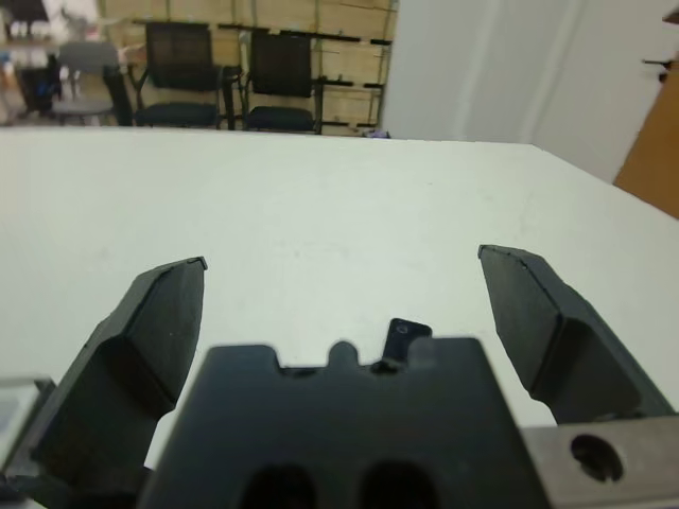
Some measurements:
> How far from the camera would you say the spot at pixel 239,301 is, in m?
0.228 metres
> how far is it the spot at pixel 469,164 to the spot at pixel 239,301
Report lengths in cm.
45.6 centimetres
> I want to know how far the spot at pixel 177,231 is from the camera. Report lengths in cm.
29.5 centimetres
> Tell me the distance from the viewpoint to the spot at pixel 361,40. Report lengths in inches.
88.4 inches
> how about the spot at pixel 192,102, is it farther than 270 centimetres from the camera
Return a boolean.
false
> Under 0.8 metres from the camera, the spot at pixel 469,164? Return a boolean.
true
